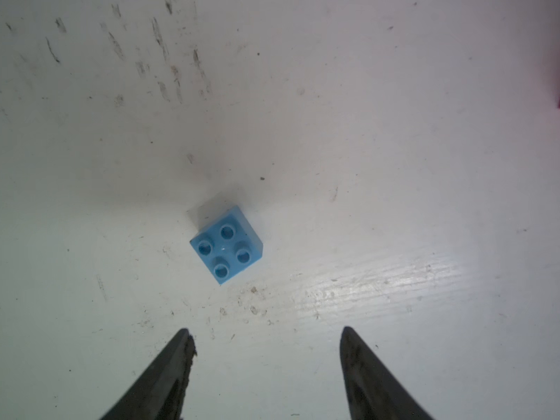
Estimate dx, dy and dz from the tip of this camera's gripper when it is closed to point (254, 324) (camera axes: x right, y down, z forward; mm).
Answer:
(-14, 28, 75)

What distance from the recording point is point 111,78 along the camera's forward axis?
0.133 metres

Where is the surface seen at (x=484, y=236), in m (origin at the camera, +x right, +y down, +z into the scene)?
(0.131, 0.016, 0.160)

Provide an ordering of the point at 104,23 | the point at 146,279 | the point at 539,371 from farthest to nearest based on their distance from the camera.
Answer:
the point at 539,371 > the point at 146,279 > the point at 104,23

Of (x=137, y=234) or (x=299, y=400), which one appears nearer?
(x=137, y=234)

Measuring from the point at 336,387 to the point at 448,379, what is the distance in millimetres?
82

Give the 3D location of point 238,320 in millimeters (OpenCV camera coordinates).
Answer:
(-31, 74, 169)

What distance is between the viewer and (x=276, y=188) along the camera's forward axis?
0.491 ft

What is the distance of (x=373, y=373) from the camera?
0.236ft

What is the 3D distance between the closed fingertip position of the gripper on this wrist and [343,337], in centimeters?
3.0

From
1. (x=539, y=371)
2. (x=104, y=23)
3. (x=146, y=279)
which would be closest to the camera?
(x=104, y=23)

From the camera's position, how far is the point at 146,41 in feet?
0.425

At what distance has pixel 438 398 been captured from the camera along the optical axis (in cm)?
18.8

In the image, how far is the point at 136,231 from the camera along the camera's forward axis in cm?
15.4

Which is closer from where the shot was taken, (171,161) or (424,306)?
(171,161)

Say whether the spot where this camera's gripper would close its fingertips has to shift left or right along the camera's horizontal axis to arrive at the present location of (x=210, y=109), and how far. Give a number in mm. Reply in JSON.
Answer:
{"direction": "left", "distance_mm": 37}

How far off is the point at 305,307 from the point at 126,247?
12.9 cm

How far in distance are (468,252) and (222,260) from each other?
0.159 metres

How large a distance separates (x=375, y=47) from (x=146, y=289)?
0.205 meters

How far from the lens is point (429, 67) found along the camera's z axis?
0.448ft

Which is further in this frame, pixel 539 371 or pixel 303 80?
pixel 539 371

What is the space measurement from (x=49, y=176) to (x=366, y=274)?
0.217 metres

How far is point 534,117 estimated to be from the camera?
14.4cm

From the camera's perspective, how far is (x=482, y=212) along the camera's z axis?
6.14 inches

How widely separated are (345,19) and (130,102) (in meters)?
0.132

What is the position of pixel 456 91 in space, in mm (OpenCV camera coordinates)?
(100, -64, 140)

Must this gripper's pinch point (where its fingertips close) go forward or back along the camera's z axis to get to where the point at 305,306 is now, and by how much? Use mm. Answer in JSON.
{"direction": "forward", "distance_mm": 72}
